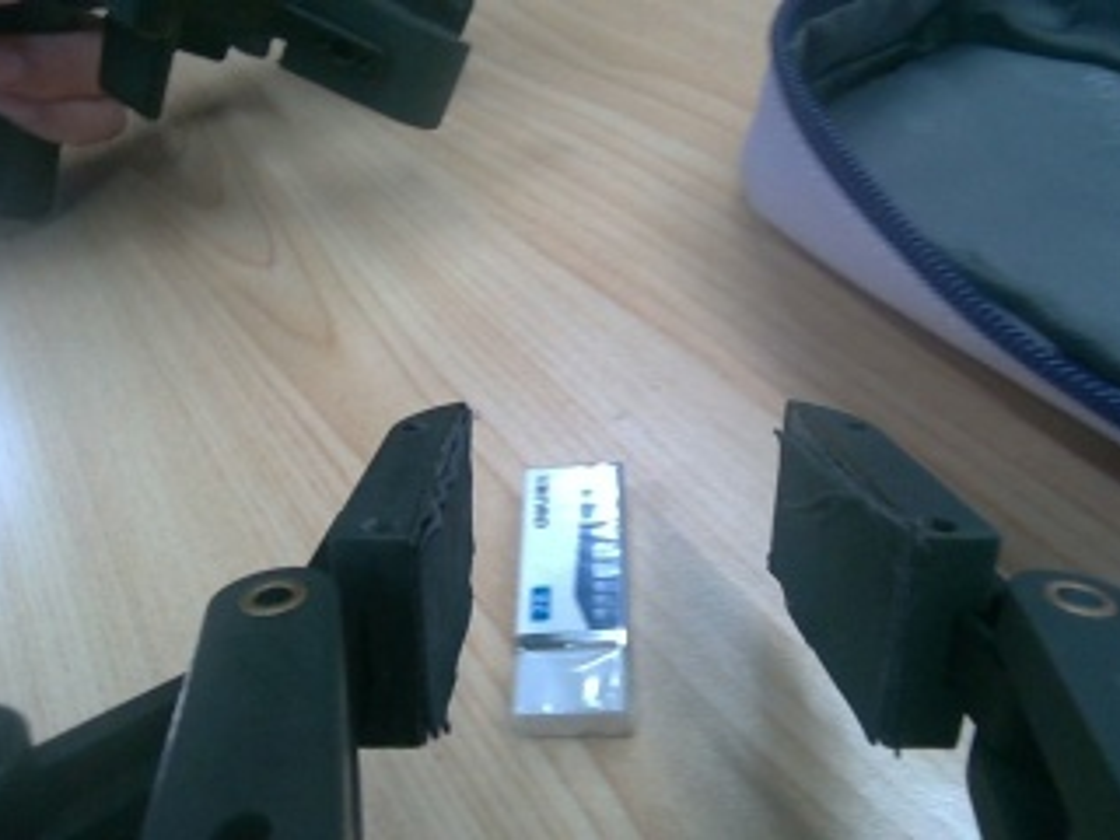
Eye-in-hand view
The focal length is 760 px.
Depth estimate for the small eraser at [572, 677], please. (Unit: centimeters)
about 11.3 centimeters
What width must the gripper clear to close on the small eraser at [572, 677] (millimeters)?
about 17 millimeters
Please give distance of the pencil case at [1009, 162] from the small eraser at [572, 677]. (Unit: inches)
about 5.8 inches
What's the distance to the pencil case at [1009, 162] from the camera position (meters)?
about 0.167 meters
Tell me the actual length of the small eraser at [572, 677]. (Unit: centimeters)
about 4.3 centimeters
